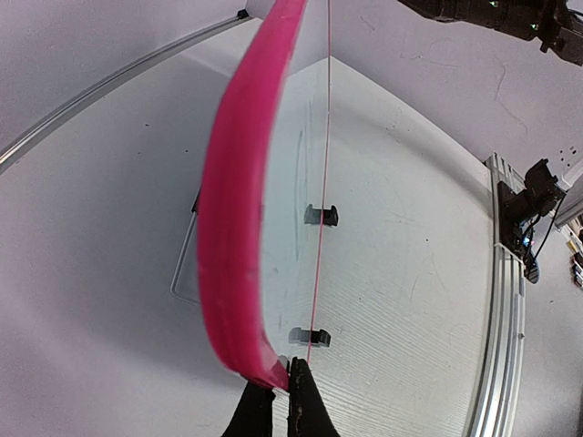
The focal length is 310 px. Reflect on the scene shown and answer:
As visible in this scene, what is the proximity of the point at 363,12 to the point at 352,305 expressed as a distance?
0.61m

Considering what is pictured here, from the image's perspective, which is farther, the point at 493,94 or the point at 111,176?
the point at 493,94

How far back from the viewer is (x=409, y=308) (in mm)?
374

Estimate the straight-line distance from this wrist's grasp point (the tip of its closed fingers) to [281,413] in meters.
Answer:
0.23

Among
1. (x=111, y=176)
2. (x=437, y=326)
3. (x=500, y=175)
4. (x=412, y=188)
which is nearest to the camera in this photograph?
(x=111, y=176)

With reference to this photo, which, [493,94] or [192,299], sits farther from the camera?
[493,94]

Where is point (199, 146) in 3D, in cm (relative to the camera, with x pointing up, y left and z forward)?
(9.0, 11.3, 40.2)

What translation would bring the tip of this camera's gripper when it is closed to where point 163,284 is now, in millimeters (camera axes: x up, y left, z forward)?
(-21, 123, 201)

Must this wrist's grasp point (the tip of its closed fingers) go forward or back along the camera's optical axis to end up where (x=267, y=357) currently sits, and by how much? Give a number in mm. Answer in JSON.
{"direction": "back", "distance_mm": 26}

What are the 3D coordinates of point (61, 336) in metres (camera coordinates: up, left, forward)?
(-0.120, 0.216, 0.231)

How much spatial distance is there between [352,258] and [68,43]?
50.3 cm

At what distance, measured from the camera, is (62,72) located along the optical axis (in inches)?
13.55

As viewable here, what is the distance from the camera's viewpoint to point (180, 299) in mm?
293

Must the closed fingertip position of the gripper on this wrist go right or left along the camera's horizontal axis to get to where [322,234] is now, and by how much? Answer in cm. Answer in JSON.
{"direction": "right", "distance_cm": 4.8}

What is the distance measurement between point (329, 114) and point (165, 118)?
0.28 meters

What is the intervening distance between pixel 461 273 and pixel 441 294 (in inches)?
2.73

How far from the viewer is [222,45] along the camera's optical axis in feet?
1.83

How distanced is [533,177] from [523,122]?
0.621 feet

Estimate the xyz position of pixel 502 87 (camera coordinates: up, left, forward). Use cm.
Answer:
(28.5, -49.8, 54.6)

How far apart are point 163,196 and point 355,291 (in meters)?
0.26

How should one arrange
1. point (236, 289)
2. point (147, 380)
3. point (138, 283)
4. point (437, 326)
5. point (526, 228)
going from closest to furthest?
1. point (236, 289)
2. point (147, 380)
3. point (138, 283)
4. point (437, 326)
5. point (526, 228)

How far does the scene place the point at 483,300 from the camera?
0.42 m

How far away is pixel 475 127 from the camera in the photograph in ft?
2.11

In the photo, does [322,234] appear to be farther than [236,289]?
Yes

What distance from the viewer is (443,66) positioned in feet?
1.93

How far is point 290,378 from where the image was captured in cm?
8.0

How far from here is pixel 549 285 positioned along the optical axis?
0.50 metres
